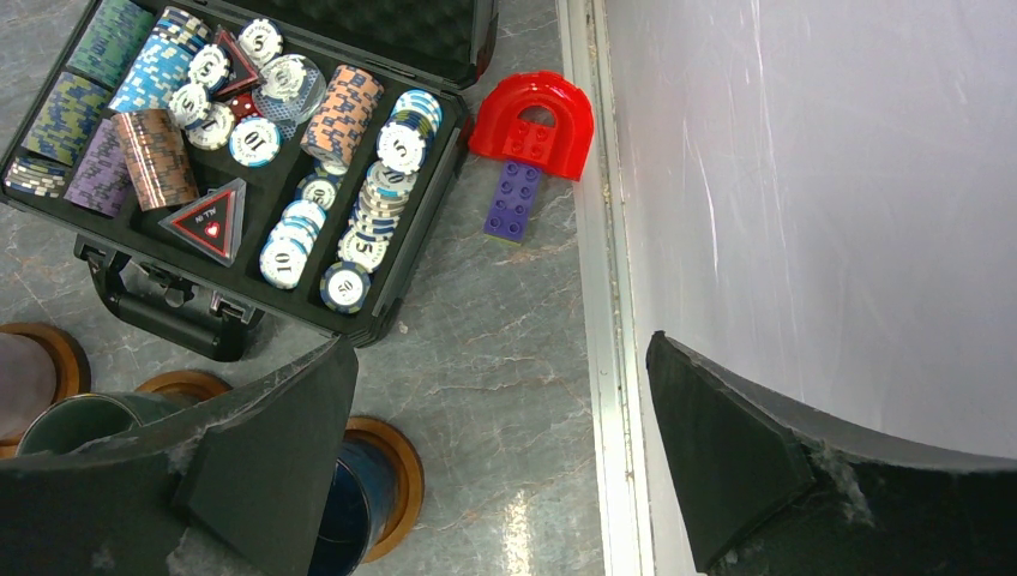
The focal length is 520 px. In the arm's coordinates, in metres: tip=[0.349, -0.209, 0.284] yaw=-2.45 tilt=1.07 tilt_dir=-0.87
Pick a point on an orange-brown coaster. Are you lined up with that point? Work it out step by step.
Orange-brown coaster: pixel (188, 383)
Where the gripper would land, going straight down: (509, 372)
Offset right in the image ~ -0.260 m
Offset up in the image ~ -0.011 m
Image right, in the arm's axes = (cos(yaw), sin(yaw)) = (cos(-2.45), sin(-2.45)) = (-0.770, -0.638)
Image up, in the arm's axes = (-sin(yaw), cos(yaw)) = (0.638, -0.770)
Move = offset right * image right + offset up * image up = -0.260 * (-0.770, -0.638) + (-0.011) * (0.638, -0.770) = (0.193, 0.174) m
Goal = tip + move = (0.349, -0.209) + (0.193, 0.174) = (0.542, -0.035) m
Length of the move = sqrt(0.193**2 + 0.174**2) = 0.260 m
Lined up (within 0.02 m)? 0.260 >= 0.02, so no
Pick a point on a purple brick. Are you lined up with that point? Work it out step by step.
Purple brick: pixel (506, 222)
Where the gripper would land, going straight down: (509, 372)
Offset right in the image ~ -0.003 m
Offset up in the image ~ 0.118 m
Image right, in the arm's axes = (cos(yaw), sin(yaw)) = (cos(-2.45), sin(-2.45)) = (-0.770, -0.638)
Image up, in the arm's axes = (-sin(yaw), cos(yaw)) = (0.638, -0.770)
Move = offset right * image right + offset up * image up = -0.003 * (-0.770, -0.638) + 0.118 * (0.638, -0.770) = (0.078, -0.089) m
Goal = tip + move = (0.349, -0.209) + (0.078, -0.089) = (0.427, -0.298) m
Length of the move = sqrt(0.078**2 + (-0.089)**2) = 0.118 m
Lined up (within 0.02 m)? 0.118 >= 0.02, so no
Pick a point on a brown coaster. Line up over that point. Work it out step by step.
Brown coaster: pixel (365, 429)
Where the gripper would land, going straight down: (509, 372)
Offset right in the image ~ -0.113 m
Offset up in the image ~ -0.045 m
Image right, in the arm's axes = (cos(yaw), sin(yaw)) = (cos(-2.45), sin(-2.45)) = (-0.770, -0.638)
Image up, in the arm's axes = (-sin(yaw), cos(yaw)) = (0.638, -0.770)
Move = offset right * image right + offset up * image up = -0.113 * (-0.770, -0.638) + (-0.045) * (0.638, -0.770) = (0.058, 0.107) m
Goal = tip + move = (0.349, -0.209) + (0.058, 0.107) = (0.407, -0.102) m
Length of the move = sqrt(0.058**2 + 0.107**2) = 0.122 m
Lined up before moving (within 0.02 m)? 0.122 >= 0.02, so no
